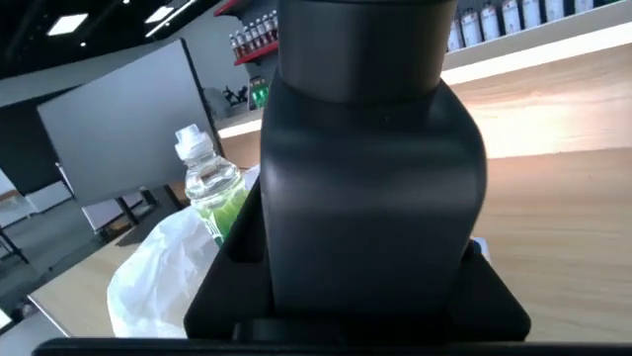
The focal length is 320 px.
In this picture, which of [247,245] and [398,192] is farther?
[247,245]

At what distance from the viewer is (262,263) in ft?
0.258

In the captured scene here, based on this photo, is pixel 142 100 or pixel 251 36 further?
pixel 251 36

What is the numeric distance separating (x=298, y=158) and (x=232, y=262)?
0.039 meters

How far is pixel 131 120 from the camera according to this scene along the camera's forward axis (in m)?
0.769

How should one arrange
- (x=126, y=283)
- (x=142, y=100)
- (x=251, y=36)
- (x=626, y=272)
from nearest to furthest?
(x=626, y=272) < (x=126, y=283) < (x=142, y=100) < (x=251, y=36)

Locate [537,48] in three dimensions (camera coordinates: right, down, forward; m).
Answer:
(0.276, -0.159, 0.395)

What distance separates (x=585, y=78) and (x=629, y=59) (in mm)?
42

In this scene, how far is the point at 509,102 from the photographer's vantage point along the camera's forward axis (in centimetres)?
47.0

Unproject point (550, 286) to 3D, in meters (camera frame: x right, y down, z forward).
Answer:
(0.214, 0.099, 0.291)

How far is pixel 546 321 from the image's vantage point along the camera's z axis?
265 mm

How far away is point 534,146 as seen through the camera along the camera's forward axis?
47.9 centimetres

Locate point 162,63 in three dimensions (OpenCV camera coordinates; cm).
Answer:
(-32.8, -24.5, 69.2)

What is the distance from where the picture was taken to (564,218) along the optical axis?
0.354m

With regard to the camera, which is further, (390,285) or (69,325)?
(69,325)

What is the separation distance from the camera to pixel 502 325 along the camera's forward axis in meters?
0.066

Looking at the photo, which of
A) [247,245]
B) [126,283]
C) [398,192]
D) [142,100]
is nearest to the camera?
[398,192]

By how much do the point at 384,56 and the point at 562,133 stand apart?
52.6 cm

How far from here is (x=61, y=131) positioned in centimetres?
82.2

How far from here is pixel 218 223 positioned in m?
0.381

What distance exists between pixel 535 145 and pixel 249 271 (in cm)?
53.4

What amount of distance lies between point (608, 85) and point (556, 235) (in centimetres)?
21.8

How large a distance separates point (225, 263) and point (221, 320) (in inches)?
0.57
